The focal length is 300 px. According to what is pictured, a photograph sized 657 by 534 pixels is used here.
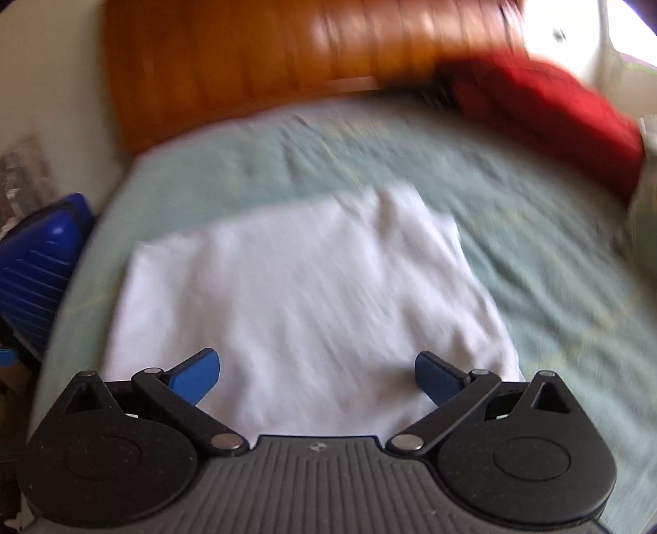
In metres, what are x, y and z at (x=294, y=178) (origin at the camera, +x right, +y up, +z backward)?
(-0.030, 0.132, -0.371)

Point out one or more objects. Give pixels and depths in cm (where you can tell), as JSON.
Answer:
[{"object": "white garment", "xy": [300, 296], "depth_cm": 19.2}, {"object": "blue suitcase", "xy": [37, 263]}]

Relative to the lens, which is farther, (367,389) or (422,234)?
(422,234)

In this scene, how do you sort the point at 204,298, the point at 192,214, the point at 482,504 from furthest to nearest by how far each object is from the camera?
1. the point at 192,214
2. the point at 204,298
3. the point at 482,504

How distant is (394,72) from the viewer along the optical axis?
29.78 inches

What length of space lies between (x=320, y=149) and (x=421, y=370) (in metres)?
0.40

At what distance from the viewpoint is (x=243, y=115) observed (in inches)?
28.62

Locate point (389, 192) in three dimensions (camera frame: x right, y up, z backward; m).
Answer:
(0.067, 0.083, -0.271)

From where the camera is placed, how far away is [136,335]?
186 mm

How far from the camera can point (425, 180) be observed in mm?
348

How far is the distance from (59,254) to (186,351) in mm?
577

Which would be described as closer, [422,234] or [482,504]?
[482,504]

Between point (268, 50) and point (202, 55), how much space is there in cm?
17.7

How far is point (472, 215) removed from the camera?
0.933 ft

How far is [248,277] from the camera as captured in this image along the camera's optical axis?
0.21 meters

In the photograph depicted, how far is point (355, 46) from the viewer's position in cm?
68.5

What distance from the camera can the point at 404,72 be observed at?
2.496ft

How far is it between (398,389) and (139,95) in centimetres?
87.7
